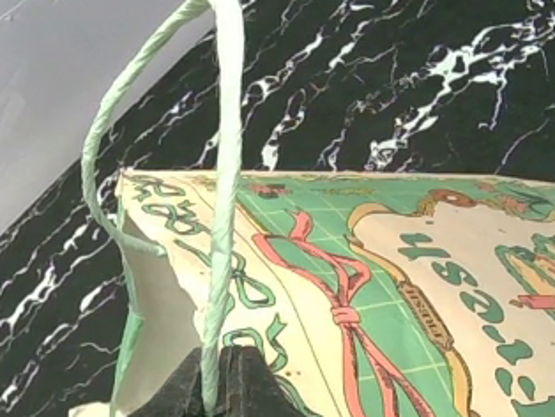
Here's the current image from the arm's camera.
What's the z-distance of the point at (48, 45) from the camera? Estimated at 63.3 centimeters.
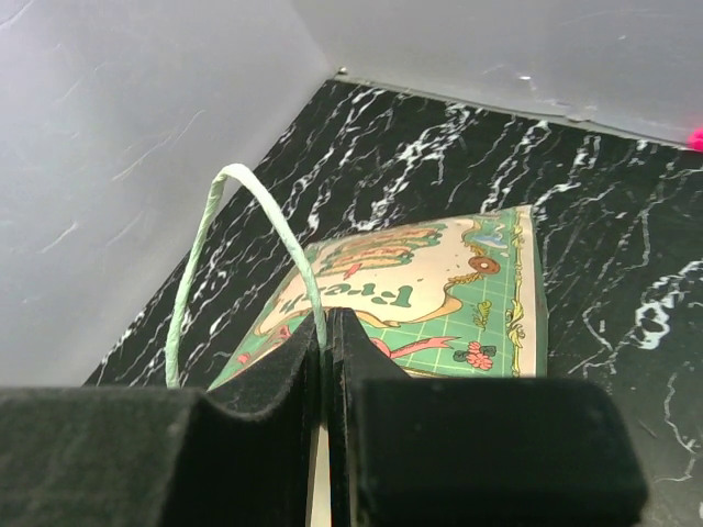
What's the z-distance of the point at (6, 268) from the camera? Estimated at 53.4 centimeters.
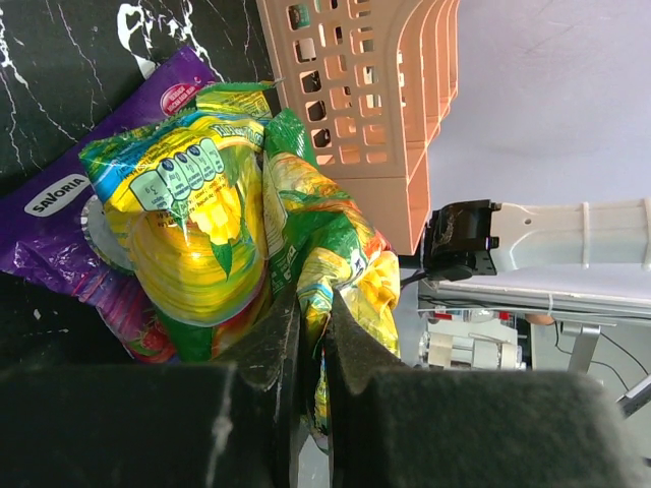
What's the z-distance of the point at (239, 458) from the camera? Estimated at 4.2 centimeters.
